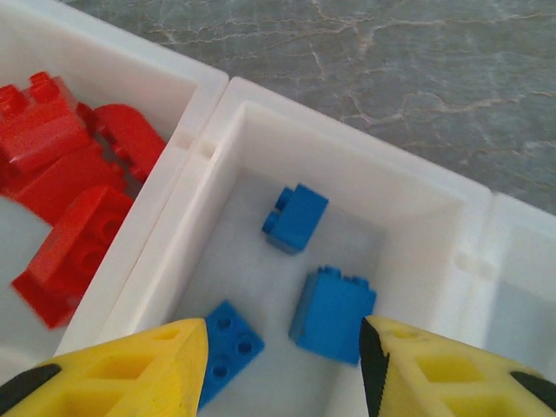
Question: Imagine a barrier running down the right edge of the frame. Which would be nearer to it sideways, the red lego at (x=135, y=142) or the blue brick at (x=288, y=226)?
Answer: the blue brick

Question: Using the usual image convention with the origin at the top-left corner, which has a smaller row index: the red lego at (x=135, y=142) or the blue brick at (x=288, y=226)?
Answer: the red lego

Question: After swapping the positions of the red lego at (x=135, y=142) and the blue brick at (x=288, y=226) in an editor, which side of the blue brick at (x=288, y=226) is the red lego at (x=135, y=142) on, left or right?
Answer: right

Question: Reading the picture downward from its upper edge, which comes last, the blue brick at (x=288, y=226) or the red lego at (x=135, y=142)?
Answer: the blue brick

